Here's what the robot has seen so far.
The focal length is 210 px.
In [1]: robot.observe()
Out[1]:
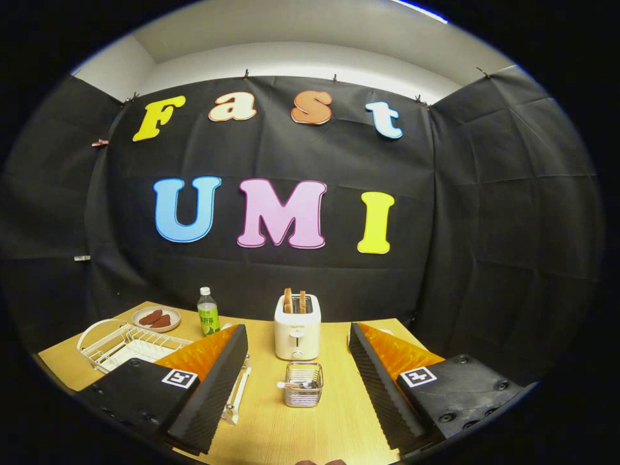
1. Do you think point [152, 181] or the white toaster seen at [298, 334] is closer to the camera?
The white toaster seen at [298, 334], I think.
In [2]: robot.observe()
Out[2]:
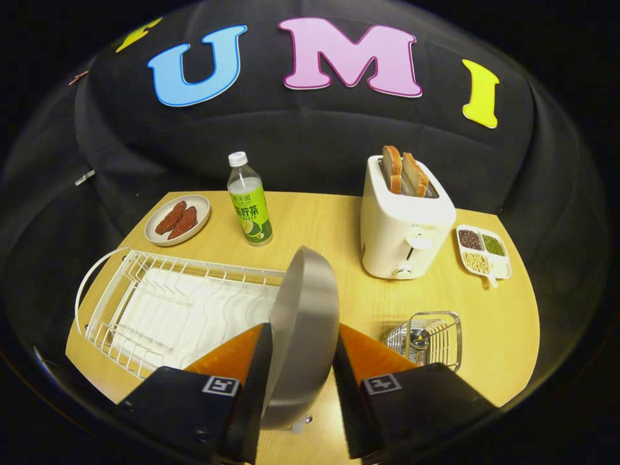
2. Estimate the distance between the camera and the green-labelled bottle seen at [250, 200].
About 336 mm from the camera.
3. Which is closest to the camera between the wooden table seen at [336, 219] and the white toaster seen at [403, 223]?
Going with the white toaster.
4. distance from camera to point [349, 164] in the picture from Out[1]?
Somewhere near 873 mm.
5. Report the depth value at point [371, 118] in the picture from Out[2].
440 mm from the camera.
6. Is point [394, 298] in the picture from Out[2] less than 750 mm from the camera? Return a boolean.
True
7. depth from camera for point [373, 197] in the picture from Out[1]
Maybe 880 mm.
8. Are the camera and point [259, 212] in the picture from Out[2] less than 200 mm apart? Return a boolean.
False
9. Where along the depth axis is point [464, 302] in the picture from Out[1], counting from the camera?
Depth: 712 mm.
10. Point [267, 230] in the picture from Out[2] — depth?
Estimated at 404 mm.
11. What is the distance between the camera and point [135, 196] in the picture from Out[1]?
Depth: 721 mm.
